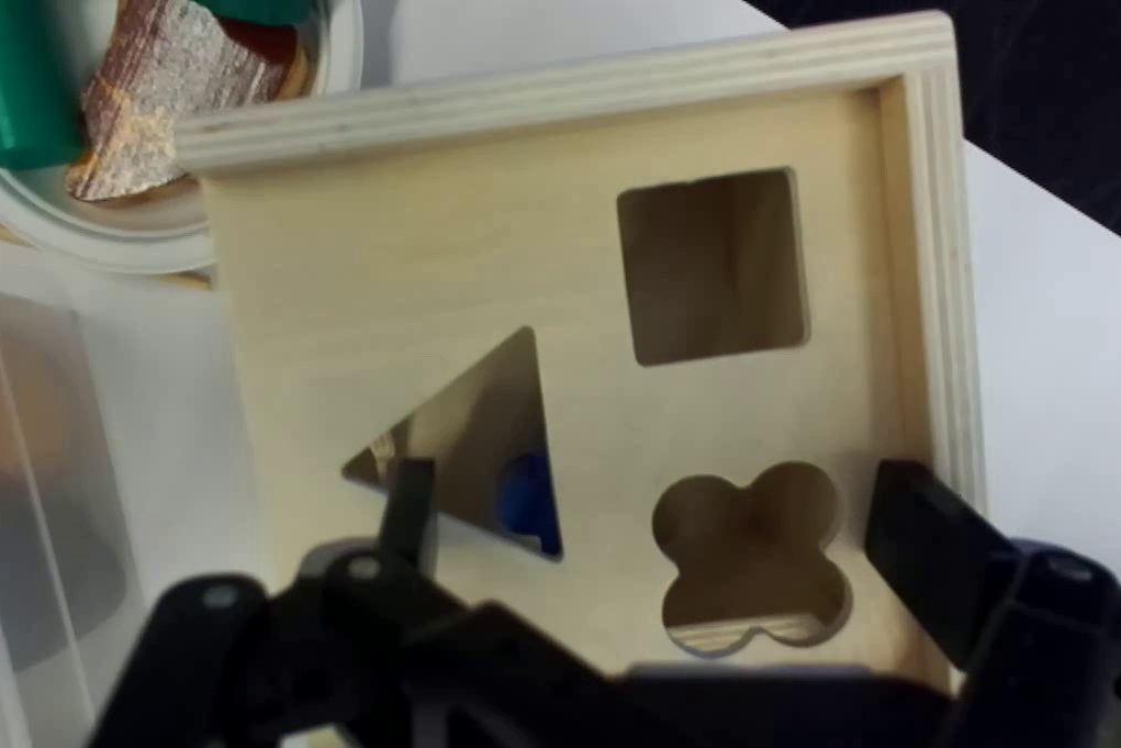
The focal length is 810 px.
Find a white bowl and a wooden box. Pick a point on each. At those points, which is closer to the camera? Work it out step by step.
White bowl: pixel (138, 239), depth ≈ 27.1 cm
Wooden box: pixel (603, 265), depth ≈ 14.9 cm
Compare the depths: 14.9 < 27.1
Answer: wooden box
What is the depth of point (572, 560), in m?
0.159
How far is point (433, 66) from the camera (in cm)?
27.7
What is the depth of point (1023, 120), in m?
1.014
